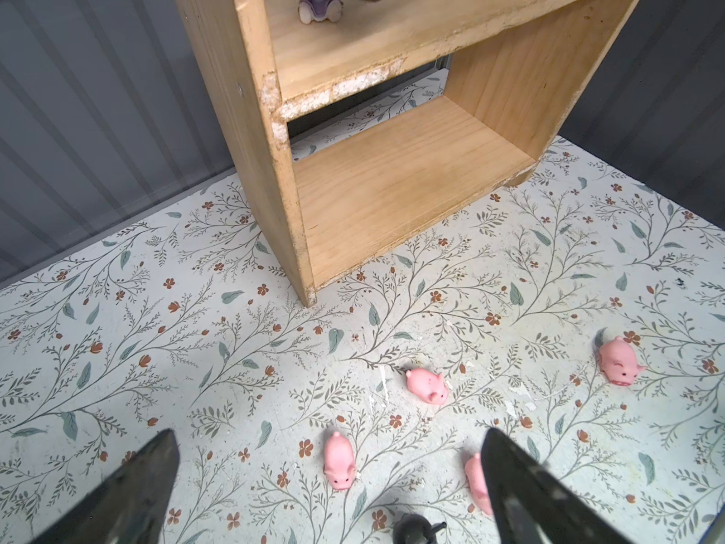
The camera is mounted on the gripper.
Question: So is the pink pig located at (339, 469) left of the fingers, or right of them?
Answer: Right.

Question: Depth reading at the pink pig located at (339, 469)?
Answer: 12.0 inches.

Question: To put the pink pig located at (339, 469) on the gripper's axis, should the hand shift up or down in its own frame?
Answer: Down.

